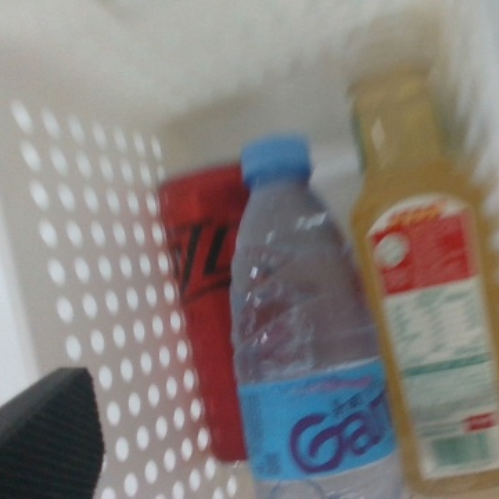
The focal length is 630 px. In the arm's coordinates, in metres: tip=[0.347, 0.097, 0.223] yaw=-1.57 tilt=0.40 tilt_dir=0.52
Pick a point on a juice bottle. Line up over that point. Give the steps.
Juice bottle: at (434, 326)
Going straight down, the gripper lands at: (399, 315)
Error right in the picture ≈ 0.014 m
Error up in the picture ≈ -0.004 m
Picture right, in the arm's axes = (cos(yaw), sin(yaw)) = (cos(-1.57), sin(-1.57)) = (0.001, -1.000)
Picture up, in the arm's axes = (-sin(yaw), cos(yaw)) = (1.000, 0.001)
Move = error right * picture right + error up * picture up = 0.014 * (0.001, -1.000) + (-0.004) * (1.000, 0.001) = (-0.004, -0.014) m
Target = tip + move = (0.347, 0.097) + (-0.004, -0.014) = (0.343, 0.083) m
Length of the move = sqrt((-0.004)^2 + (-0.014)^2) = 0.015 m
Lined up before the move (within 0.02 m)? 0.015 < 0.02, so yes
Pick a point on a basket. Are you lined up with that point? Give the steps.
Basket: at (39, 180)
Going straight down, the gripper lands at: (399, 315)
Error right in the picture ≈ -0.137 m
Error up in the picture ≈ 0.060 m
Picture right, in the arm's axes = (cos(yaw), sin(yaw)) = (cos(-1.57), sin(-1.57)) = (0.001, -1.000)
Picture up, in the arm's axes = (-sin(yaw), cos(yaw)) = (1.000, 0.001)
Move = error right * picture right + error up * picture up = -0.137 * (0.001, -1.000) + 0.060 * (1.000, 0.001) = (0.060, 0.137) m
Target = tip + move = (0.347, 0.097) + (0.060, 0.137) = (0.407, 0.234) m
Length of the move = sqrt(0.060^2 + 0.137^2) = 0.150 m
Lined up (within 0.02 m)? 0.150 >= 0.02, so no
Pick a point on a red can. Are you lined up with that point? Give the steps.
Red can: at (200, 264)
Going straight down, the gripper lands at: (399, 315)
Error right in the picture ≈ -0.100 m
Error up in the picture ≈ 0.022 m
Picture right, in the arm's axes = (cos(yaw), sin(yaw)) = (cos(-1.57), sin(-1.57)) = (0.001, -1.000)
Picture up, in the arm's axes = (-sin(yaw), cos(yaw)) = (1.000, 0.001)
Move = error right * picture right + error up * picture up = -0.100 * (0.001, -1.000) + 0.022 * (1.000, 0.001) = (0.022, 0.100) m
Target = tip + move = (0.347, 0.097) + (0.022, 0.100) = (0.369, 0.197) m
Length of the move = sqrt(0.022^2 + 0.100^2) = 0.102 m
Lined up (within 0.02 m)? 0.102 >= 0.02, so no
